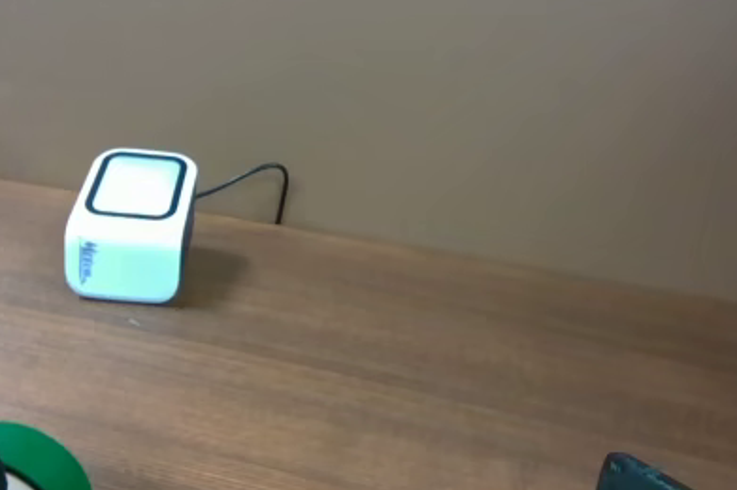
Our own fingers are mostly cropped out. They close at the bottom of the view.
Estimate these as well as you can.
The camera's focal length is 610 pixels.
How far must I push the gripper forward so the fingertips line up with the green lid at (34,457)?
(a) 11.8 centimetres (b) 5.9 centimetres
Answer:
(a)
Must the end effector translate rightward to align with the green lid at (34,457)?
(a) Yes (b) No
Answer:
(b)
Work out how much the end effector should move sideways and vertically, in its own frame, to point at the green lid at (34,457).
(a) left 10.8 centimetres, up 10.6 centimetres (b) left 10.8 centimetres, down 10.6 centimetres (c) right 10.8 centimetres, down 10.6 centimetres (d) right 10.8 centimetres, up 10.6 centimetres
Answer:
(b)
